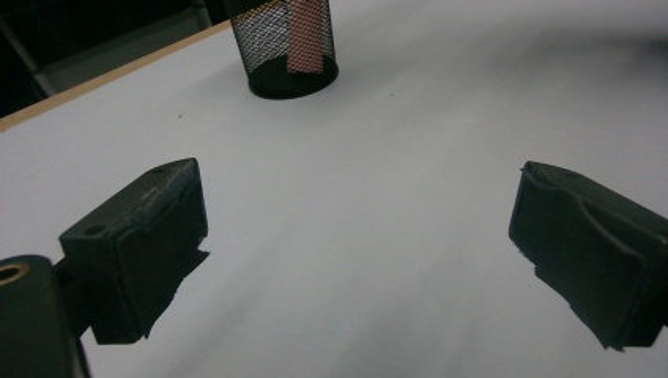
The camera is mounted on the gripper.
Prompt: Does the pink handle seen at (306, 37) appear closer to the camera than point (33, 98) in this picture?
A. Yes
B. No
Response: A. Yes

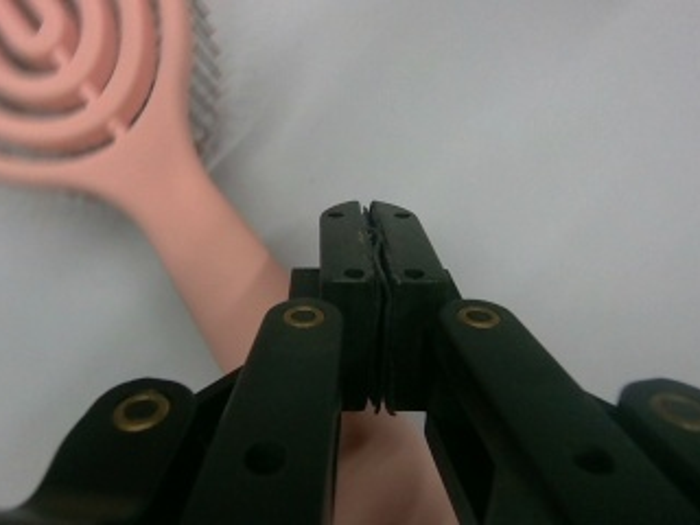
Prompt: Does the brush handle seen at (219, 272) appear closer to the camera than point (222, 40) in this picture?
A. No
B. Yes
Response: B. Yes

